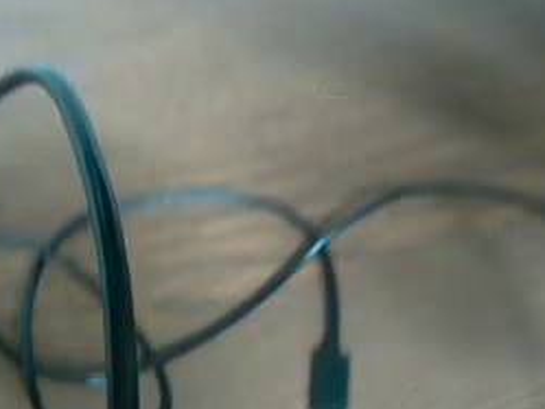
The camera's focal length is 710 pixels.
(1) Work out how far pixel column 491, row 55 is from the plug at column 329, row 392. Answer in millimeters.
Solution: 237 mm
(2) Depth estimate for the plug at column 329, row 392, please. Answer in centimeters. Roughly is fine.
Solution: 32 cm
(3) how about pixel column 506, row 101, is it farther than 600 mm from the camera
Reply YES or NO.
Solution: NO
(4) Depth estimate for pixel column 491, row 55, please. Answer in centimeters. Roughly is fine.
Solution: 45 cm
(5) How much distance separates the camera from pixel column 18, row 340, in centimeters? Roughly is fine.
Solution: 30 cm
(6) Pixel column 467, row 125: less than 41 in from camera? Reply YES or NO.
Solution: YES
